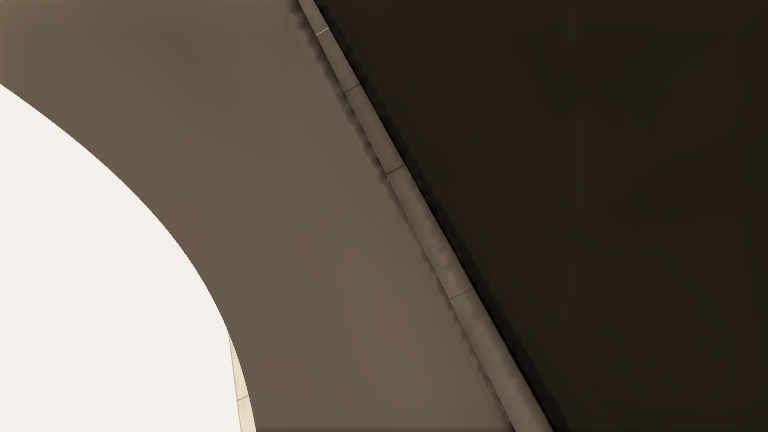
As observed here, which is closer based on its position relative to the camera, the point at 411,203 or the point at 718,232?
the point at 718,232

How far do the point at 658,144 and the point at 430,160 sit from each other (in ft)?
1.31

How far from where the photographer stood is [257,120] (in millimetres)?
39

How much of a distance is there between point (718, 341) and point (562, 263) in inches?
3.37

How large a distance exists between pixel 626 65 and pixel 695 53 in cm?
1.7

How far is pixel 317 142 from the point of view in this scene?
7.3 centimetres

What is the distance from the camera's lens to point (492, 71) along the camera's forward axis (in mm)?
146

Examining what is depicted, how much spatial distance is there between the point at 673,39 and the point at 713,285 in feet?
0.23

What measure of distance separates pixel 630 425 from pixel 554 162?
20.2 centimetres

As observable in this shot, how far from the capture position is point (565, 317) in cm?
22.1

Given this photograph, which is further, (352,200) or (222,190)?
(352,200)

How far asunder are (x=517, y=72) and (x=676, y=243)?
0.277ft

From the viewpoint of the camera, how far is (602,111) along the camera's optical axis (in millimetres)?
93

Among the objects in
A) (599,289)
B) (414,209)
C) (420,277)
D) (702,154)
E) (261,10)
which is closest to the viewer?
(702,154)

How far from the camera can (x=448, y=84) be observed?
8.51 inches

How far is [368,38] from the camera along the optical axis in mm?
468

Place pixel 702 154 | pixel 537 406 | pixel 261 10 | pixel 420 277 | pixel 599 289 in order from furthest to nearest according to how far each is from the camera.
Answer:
pixel 537 406 → pixel 420 277 → pixel 599 289 → pixel 261 10 → pixel 702 154

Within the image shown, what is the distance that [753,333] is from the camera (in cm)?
8.0

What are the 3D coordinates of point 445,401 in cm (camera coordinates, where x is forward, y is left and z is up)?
(6.7, -1.4, -4.2)

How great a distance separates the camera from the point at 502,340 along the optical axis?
0.80 metres

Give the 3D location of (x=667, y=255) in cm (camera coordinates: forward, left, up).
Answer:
(9.6, -9.2, -1.3)

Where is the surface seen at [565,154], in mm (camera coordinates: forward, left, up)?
(122, -75, 25)

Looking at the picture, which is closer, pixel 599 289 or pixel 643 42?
pixel 643 42
